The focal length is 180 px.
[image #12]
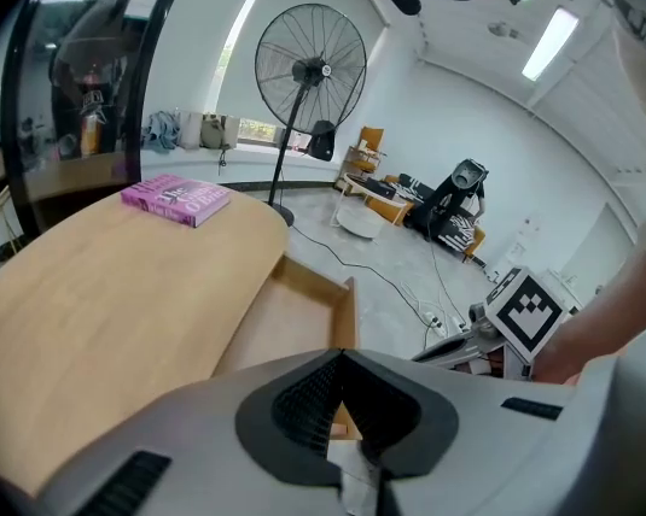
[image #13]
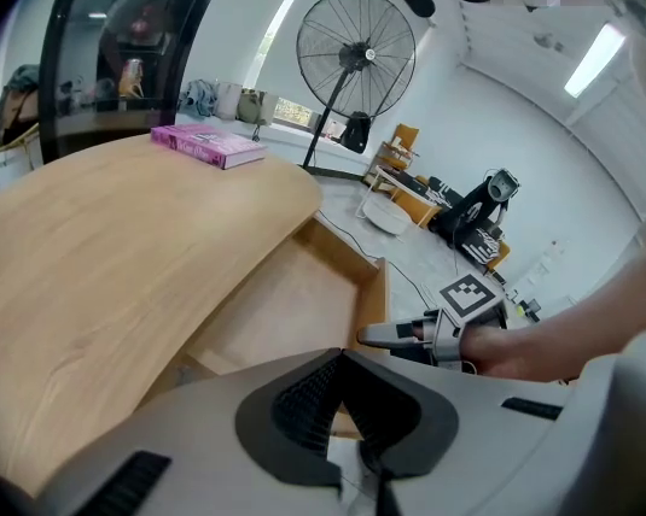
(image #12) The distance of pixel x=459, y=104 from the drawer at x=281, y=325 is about 12.6 ft.
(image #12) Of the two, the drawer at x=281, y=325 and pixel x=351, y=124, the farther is pixel x=351, y=124.
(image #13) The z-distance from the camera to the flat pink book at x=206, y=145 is 1.0 ft.
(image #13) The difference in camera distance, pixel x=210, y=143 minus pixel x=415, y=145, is -7.5 ft.
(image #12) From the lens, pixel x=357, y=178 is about 4.6 ft away.
